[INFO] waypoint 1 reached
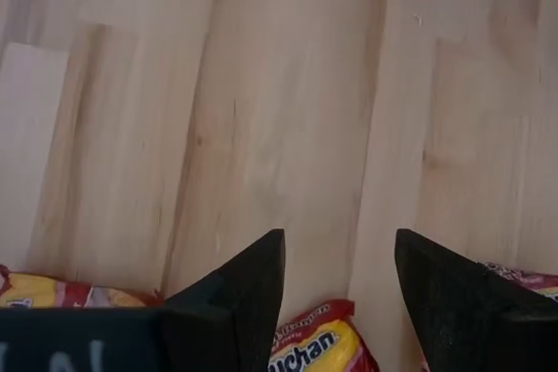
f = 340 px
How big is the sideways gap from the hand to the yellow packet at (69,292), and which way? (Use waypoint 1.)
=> 0.165 meters left
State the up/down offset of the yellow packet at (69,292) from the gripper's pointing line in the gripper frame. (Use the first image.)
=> 0.078 meters down
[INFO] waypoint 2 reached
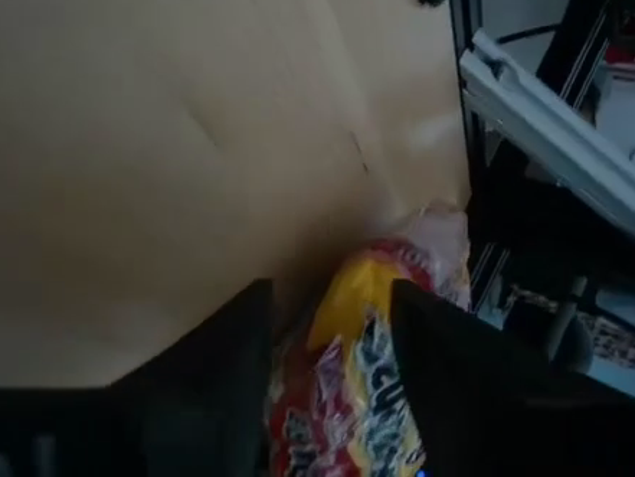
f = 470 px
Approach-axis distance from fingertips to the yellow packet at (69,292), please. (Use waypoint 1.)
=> about 0.077 meters
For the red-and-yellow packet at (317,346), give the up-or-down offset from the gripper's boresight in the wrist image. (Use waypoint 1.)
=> 0.119 meters down
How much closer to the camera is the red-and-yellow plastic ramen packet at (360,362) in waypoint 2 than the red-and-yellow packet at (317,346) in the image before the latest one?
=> 0.104 meters
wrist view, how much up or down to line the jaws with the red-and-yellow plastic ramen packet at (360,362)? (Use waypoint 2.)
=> 0.018 meters down
